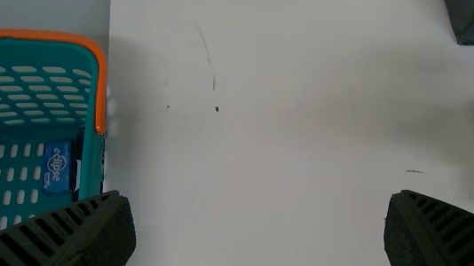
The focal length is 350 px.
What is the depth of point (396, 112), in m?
0.454
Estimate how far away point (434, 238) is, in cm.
8.9
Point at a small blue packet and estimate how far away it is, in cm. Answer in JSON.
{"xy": [58, 151], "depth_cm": 49.3}
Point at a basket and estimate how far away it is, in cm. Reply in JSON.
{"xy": [51, 71], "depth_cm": 41.4}
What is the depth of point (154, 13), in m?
0.453
